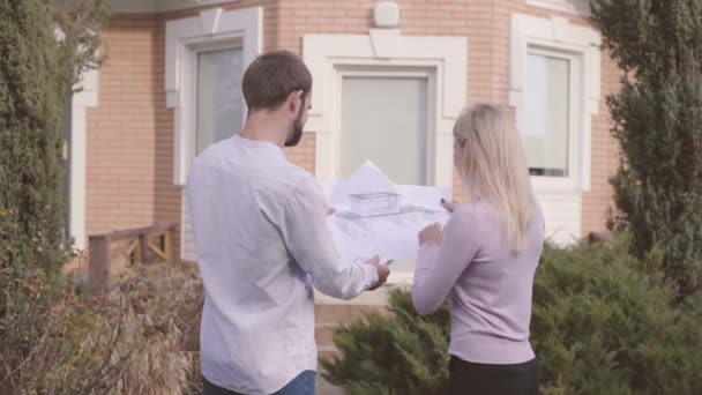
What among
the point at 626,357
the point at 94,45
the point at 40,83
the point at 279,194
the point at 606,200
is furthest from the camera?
the point at 606,200

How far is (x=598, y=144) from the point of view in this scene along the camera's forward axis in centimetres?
1140

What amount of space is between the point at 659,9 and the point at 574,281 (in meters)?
2.47

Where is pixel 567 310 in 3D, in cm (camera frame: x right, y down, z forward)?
(115, 60, 500)

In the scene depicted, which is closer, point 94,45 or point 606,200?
point 94,45

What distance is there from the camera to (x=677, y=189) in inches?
261

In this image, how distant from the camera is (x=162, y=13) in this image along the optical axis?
36.8ft

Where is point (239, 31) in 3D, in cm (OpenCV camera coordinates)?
(-123, -183, 1041)

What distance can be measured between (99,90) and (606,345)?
782 centimetres

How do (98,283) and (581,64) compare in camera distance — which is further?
(581,64)

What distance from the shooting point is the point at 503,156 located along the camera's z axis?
283 centimetres

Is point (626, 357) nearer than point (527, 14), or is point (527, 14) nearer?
point (626, 357)

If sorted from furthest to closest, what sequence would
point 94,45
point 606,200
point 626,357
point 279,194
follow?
point 606,200 > point 94,45 > point 626,357 > point 279,194

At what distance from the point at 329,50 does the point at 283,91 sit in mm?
7382

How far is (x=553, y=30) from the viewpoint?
10688mm

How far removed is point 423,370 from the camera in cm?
496

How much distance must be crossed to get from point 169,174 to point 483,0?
4.17 meters

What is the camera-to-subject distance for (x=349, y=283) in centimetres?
264

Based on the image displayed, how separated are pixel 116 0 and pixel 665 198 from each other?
713cm

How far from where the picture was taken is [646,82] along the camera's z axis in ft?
22.0

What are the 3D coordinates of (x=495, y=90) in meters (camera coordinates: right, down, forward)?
(1.55, -1.14, 10.09)

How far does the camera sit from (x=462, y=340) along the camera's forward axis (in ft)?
9.54

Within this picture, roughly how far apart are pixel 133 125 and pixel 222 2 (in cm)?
189
